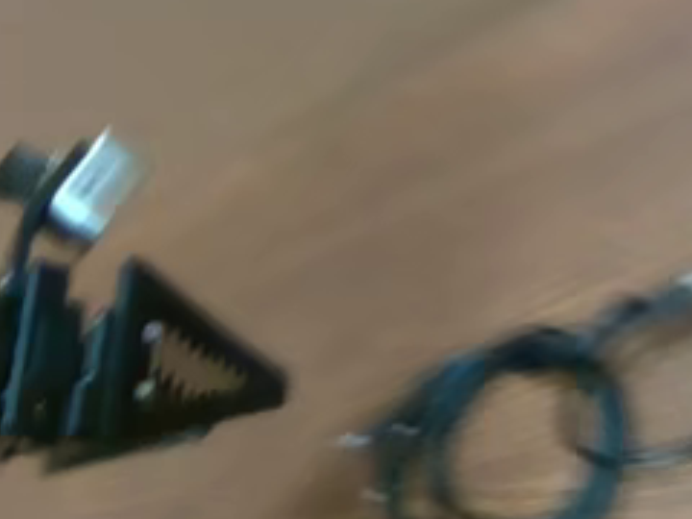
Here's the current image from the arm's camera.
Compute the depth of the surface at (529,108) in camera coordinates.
63.3 centimeters
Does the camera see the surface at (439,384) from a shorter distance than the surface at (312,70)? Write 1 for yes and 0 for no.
1
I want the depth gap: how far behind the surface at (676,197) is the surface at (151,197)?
45.6 centimeters
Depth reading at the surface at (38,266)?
35.3 centimeters
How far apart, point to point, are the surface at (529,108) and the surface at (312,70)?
22.5 centimeters
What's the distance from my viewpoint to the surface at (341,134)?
77.8 centimeters
